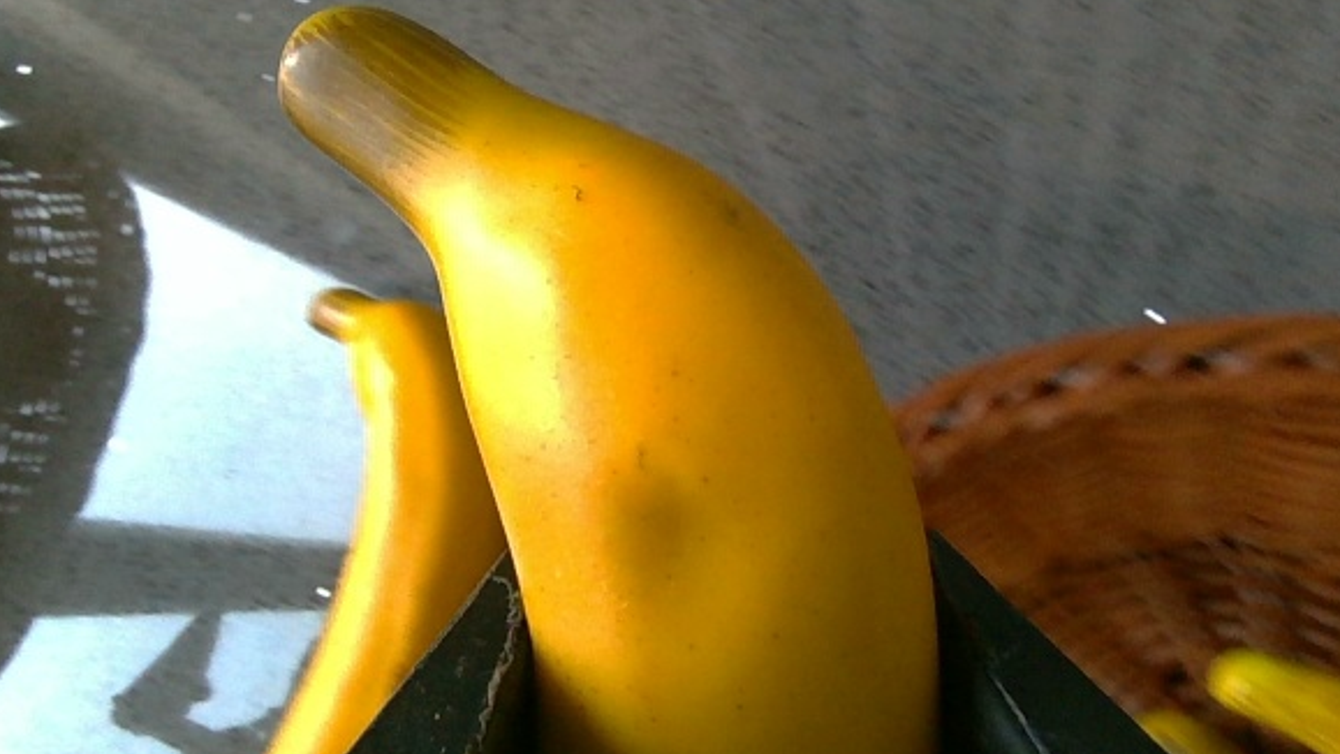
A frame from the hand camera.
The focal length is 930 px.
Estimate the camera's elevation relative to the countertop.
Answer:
0.247 m
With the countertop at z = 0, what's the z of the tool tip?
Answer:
0.147 m
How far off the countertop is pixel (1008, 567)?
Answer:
0.031 m
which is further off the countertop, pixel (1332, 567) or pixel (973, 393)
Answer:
pixel (973, 393)
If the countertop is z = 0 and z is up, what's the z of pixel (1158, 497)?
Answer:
0.037 m
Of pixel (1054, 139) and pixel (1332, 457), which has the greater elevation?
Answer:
pixel (1332, 457)
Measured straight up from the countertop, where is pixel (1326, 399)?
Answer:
0.066 m
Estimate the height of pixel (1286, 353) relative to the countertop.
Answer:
0.070 m
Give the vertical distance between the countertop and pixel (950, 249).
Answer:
0.000 m
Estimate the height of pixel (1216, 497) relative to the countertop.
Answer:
0.035 m
